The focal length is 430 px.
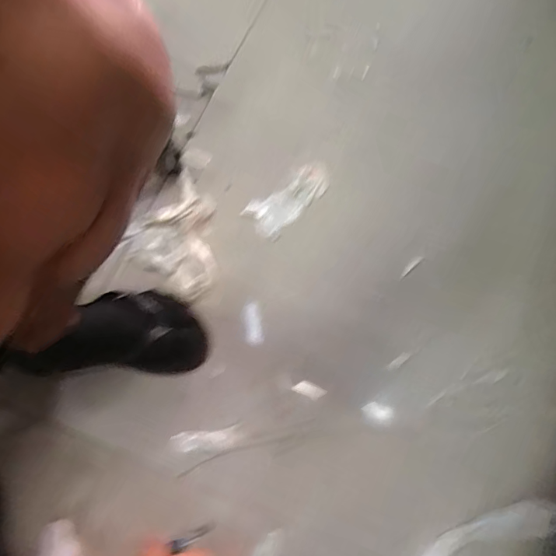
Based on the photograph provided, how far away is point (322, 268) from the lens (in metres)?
0.677

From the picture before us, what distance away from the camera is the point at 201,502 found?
52.4 centimetres

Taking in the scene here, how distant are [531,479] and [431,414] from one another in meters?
0.134

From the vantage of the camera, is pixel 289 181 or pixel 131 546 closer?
pixel 131 546

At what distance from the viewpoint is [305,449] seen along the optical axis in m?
0.547

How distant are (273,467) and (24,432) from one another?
1.122 ft

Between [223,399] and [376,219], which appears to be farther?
[376,219]

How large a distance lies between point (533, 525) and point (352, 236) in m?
0.451

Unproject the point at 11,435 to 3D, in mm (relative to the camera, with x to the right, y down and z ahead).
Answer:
(-362, 214, 578)

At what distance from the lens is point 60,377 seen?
61.0cm

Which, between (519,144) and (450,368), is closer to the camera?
(450,368)

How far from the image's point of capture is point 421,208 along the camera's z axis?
68.5 centimetres

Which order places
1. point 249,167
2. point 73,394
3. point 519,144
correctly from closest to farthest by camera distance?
point 73,394 → point 249,167 → point 519,144

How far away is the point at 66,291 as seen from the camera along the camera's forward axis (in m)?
0.403

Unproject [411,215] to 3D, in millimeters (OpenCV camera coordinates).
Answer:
(209, -97, 683)

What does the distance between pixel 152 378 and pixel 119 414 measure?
6.4 cm

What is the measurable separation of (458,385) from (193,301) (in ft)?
1.282

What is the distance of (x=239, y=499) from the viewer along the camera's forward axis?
20.74 inches

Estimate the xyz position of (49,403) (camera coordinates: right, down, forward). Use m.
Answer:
(-0.317, 0.174, 0.595)

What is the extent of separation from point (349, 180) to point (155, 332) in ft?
1.277

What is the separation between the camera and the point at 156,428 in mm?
568

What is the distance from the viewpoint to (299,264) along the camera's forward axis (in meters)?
0.688

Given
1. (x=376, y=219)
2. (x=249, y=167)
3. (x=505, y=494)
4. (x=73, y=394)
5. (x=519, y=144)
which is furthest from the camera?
(x=519, y=144)
